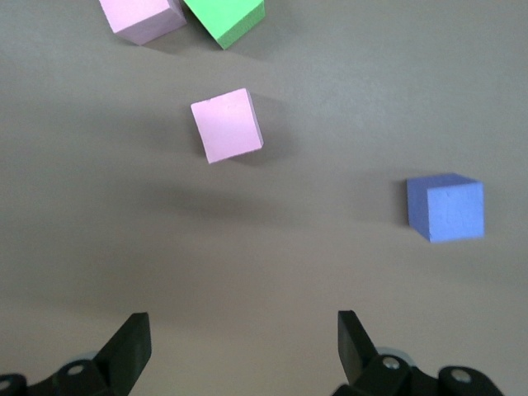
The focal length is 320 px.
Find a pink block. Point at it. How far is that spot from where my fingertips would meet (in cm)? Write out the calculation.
Where the fingertips would meet: at (244, 315), depth: about 16.4 cm
Pink block: at (226, 119), depth: about 33.1 cm
Ahead = object depth - fingertip depth = 33.1 - 16.4 = 16.7 cm
Right of the fingertips: about -3.0 cm
Down from the fingertips: about -14.3 cm
Straight-line distance = sqrt(ahead^2 + right^2 + down^2) = sqrt(16.7^2 + (-3.0)^2 + (-14.3)^2) = 22.2 cm
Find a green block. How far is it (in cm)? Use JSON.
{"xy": [228, 20], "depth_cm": 30.3}
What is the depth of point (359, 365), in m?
0.116
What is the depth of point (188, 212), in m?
0.416
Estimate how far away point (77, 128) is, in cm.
39.2
